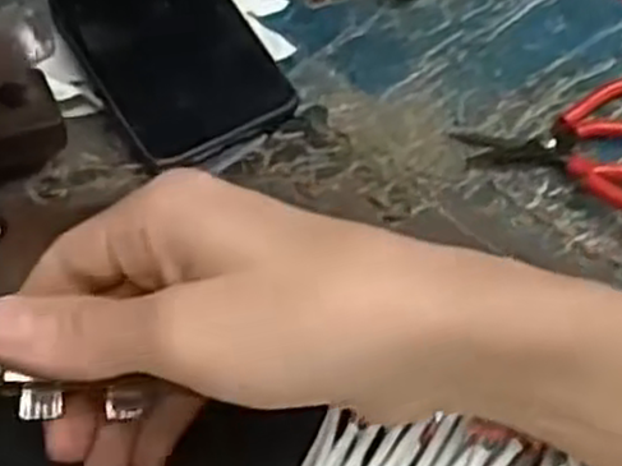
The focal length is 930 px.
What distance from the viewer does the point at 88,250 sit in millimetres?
275

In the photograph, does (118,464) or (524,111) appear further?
(524,111)

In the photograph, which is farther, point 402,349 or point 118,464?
point 118,464

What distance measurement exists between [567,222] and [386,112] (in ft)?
0.309

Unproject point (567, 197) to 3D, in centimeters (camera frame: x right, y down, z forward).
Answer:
(10.9, -1.5, 39.1)

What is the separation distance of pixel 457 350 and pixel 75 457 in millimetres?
118

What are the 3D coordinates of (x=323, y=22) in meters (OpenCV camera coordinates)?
(0.006, -0.103, 0.450)

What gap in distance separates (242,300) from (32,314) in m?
0.061

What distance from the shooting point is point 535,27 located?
0.463 meters

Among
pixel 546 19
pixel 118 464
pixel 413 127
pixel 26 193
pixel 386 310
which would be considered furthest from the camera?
pixel 546 19

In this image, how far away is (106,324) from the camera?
0.806ft

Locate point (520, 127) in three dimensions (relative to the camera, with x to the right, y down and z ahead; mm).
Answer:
(95, -48, 415)

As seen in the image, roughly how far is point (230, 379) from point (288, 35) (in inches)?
9.51

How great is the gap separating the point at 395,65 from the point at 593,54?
0.102m

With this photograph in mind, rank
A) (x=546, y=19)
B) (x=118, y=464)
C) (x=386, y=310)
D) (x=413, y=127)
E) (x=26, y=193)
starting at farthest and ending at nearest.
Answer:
(x=546, y=19)
(x=413, y=127)
(x=26, y=193)
(x=118, y=464)
(x=386, y=310)

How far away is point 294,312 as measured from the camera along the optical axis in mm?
238

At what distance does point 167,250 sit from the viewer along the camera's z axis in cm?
25.4

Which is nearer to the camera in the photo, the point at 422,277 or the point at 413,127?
the point at 422,277

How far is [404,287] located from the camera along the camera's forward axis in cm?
23.7

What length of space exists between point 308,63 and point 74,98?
0.353 feet

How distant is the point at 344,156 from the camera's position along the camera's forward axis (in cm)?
39.5

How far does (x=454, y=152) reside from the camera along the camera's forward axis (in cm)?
40.1

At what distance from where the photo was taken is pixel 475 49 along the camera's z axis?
447 millimetres
